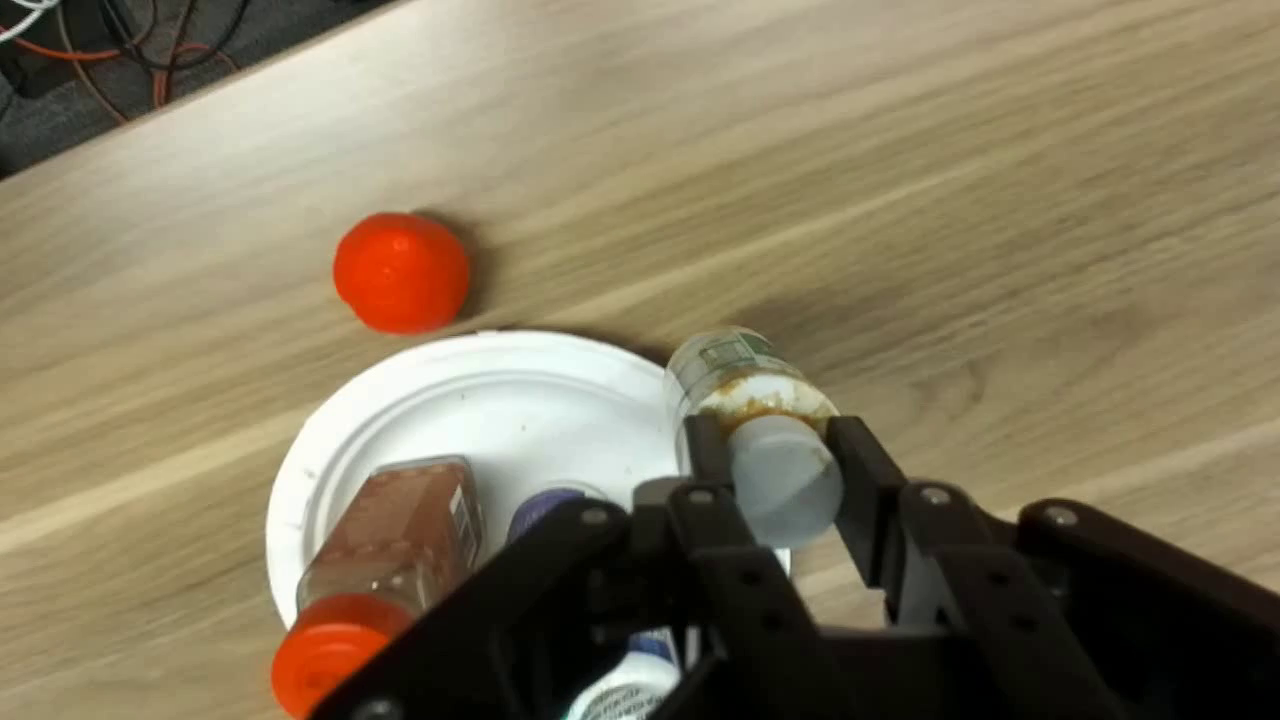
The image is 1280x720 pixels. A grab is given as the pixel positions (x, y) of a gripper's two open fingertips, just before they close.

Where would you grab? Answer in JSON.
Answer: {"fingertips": [[347, 193], [476, 333]]}

